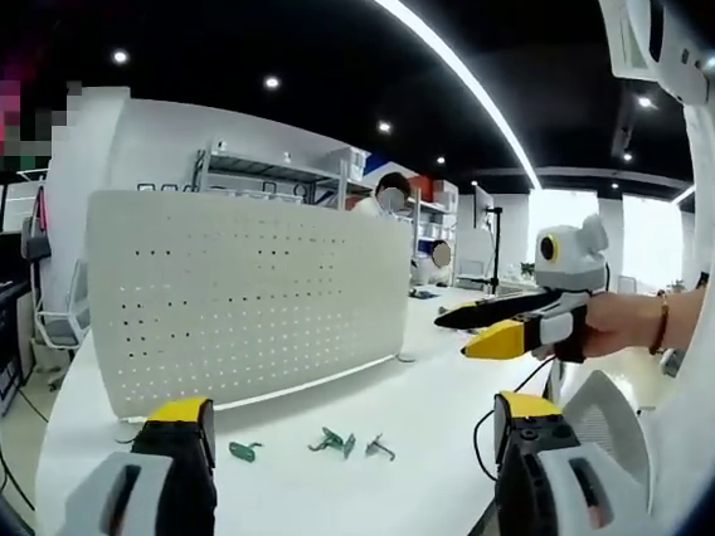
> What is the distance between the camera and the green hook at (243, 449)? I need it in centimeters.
28.0
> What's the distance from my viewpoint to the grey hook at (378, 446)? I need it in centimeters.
34.4
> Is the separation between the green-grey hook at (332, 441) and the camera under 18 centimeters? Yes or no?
no
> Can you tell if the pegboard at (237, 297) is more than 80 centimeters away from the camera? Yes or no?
no
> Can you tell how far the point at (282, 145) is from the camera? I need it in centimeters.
294.2
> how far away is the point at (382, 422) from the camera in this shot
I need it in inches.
16.3
